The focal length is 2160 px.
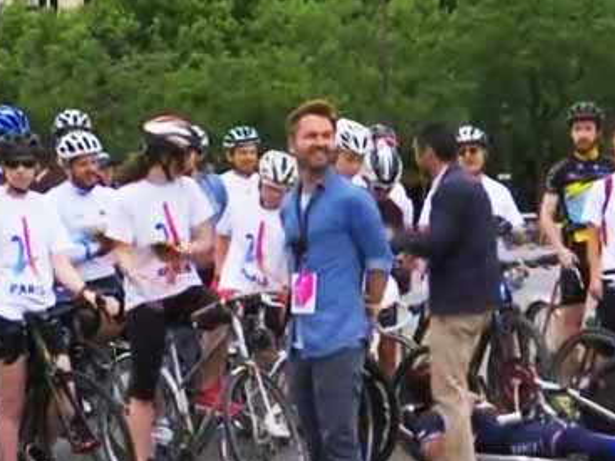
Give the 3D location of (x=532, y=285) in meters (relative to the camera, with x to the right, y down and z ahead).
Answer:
(2.20, 0.54, 21.21)

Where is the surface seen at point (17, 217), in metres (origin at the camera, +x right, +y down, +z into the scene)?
(-1.35, -0.06, 10.01)

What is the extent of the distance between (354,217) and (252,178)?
14.9 feet

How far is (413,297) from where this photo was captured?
524 inches

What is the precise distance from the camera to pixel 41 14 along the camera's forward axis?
64225mm

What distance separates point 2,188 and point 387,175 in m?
3.10

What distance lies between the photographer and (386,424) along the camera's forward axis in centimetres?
1113

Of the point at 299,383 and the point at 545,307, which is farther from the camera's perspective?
the point at 545,307

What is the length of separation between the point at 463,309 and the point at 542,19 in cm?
4056

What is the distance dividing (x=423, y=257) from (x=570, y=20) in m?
41.2

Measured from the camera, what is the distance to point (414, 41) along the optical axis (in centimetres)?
5174

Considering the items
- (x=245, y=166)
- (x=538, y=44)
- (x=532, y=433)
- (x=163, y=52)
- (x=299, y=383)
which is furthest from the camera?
(x=163, y=52)

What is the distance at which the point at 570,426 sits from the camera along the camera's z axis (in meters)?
10.9

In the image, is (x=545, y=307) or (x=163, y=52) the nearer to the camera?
(x=545, y=307)

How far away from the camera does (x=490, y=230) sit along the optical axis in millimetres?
10403

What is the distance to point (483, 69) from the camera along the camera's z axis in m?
51.0

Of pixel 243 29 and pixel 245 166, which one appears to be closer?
pixel 245 166

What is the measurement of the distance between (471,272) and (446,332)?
1.05 feet

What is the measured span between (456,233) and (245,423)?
1347 mm

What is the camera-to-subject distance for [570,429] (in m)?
10.9

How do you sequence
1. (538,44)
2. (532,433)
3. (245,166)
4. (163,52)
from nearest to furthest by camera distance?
(532,433)
(245,166)
(538,44)
(163,52)

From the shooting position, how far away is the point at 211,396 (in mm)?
10869

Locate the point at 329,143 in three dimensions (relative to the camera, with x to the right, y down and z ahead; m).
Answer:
(0.09, -0.36, 8.94)
